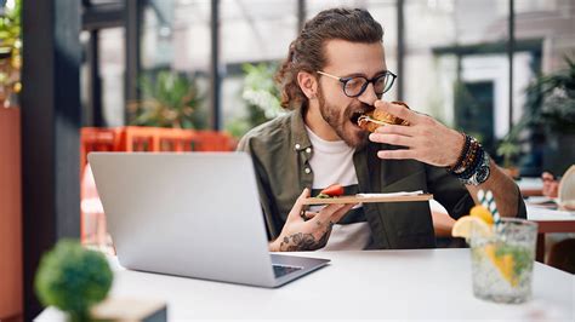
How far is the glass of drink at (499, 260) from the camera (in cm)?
88.4
